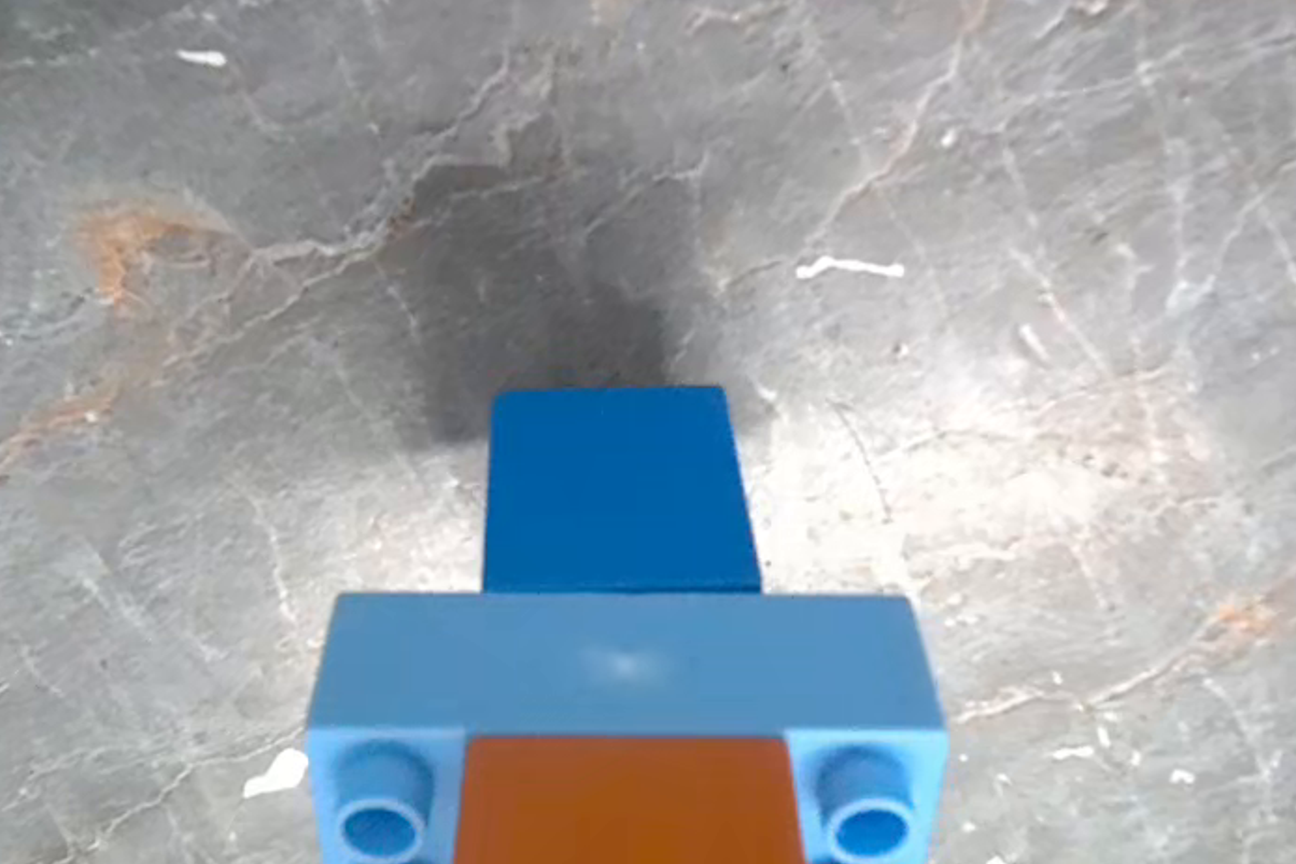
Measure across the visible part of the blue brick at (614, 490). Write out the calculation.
Real span: about 3.1 cm
Endpoints: (488, 490), (744, 490)
Span in the image = 744 - 488 = 256 px
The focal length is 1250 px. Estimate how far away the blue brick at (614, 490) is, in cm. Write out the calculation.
Depth = focal length * real span / span in the image = 1250 * 3.1 / 256 = 15.1 cm
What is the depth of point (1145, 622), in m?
0.206
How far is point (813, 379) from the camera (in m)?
0.185
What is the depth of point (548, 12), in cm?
16.3
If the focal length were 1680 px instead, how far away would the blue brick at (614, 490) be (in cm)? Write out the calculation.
Depth = focal length * real span / span in the image = 1680 * 3.1 / 256 = 20.3 cm
